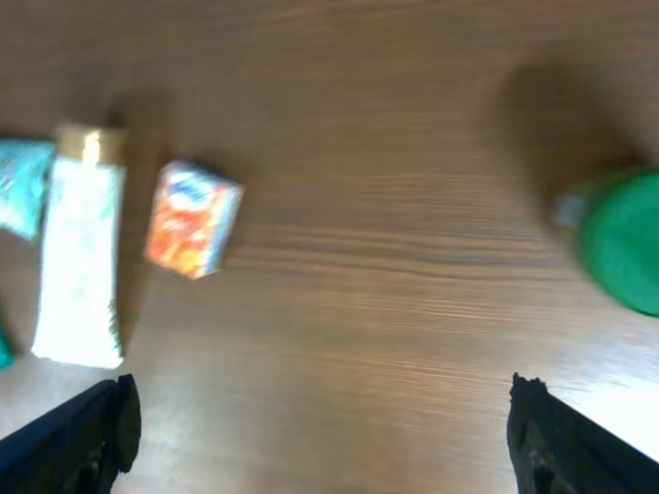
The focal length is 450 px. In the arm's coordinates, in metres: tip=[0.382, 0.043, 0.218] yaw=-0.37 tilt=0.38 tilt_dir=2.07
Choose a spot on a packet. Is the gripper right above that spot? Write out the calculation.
Packet: at (77, 331)
Going straight down, the gripper lands at: (407, 239)
Error right in the image ≈ -0.269 m
Error up in the image ≈ -0.092 m
Image right, in the arm's axes = (cos(yaw), sin(yaw)) = (cos(-0.37), sin(-0.37)) = (0.932, -0.362)
Image up, in the arm's axes = (-sin(yaw), cos(yaw)) = (0.362, 0.932)
Move = error right * image right + error up * image up = -0.269 * (0.932, -0.362) + (-0.092) * (0.362, 0.932) = (-0.284, 0.012) m
Target = tip + move = (0.382, 0.043) + (-0.284, 0.012) = (0.098, 0.055) m
Distance to move = sqrt((-0.284)^2 + 0.012^2) = 0.284 m
Lined up (within 0.02 m)? 0.284 >= 0.02, so no
